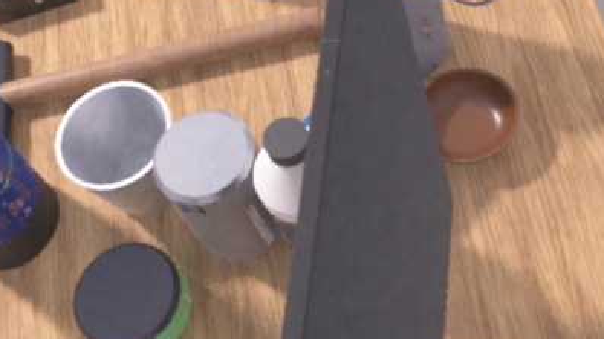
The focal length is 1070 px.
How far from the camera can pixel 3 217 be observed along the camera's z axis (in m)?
0.797

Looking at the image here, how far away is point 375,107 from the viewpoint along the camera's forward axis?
44.3 cm

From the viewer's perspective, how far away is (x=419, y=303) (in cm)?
56.5

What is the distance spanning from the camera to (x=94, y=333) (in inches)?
30.40

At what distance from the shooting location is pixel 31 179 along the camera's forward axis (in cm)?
82.4

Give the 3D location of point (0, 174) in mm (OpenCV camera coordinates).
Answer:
(-222, 4, 776)

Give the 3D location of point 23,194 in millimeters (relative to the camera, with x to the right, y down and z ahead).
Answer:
(-213, 19, 809)

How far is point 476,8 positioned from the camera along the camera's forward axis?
867mm

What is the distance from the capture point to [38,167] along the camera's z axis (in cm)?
89.4

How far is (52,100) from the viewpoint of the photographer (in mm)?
911

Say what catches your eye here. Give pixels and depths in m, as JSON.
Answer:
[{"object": "can", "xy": [132, 303], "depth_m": 0.777}, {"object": "bowl", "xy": [471, 113], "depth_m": 0.820}]
